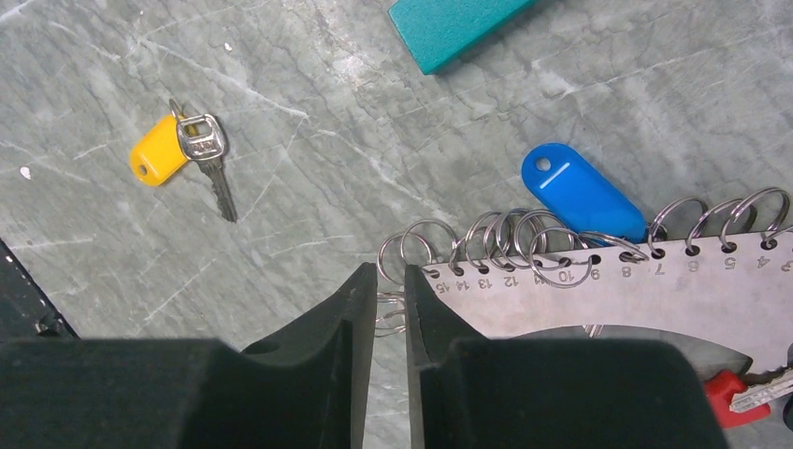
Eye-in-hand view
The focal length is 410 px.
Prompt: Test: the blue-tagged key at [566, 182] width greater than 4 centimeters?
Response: no

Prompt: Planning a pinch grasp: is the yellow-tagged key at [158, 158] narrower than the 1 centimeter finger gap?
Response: no

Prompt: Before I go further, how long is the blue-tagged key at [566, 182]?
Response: 4.5 centimeters

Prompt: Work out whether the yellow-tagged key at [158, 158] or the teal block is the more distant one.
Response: the yellow-tagged key

